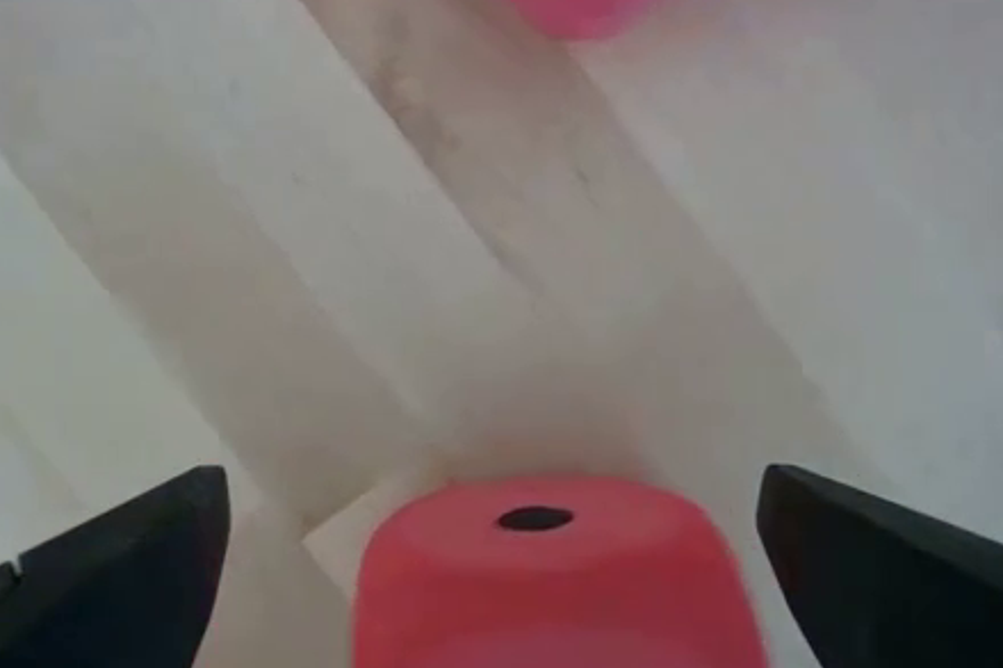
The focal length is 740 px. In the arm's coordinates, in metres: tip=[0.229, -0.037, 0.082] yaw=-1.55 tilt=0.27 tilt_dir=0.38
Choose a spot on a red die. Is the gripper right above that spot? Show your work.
Red die: at (564, 628)
Where the gripper would land: (508, 403)
Gap right in the image ≈ 0.009 m
Gap up in the image ≈ -0.027 m
Image right, in the arm's axes = (cos(yaw), sin(yaw)) = (cos(-1.55), sin(-1.55)) = (0.021, -1.000)
Image up, in the arm's axes = (-sin(yaw), cos(yaw)) = (1.000, 0.021)
Move = gap right × image right + gap up × image up = 0.009 × (0.021, -1.000) + (-0.027) × (1.000, 0.021) = (-0.027, -0.010) m
New position = tip + move = (0.229, -0.037) + (-0.027, -0.010) = (0.202, -0.047) m
Distance to move = √((-0.027)² + (-0.010)²) = 0.029 m
Lined up (within 0.02 m)? 0.029 ≥ 0.02, so no
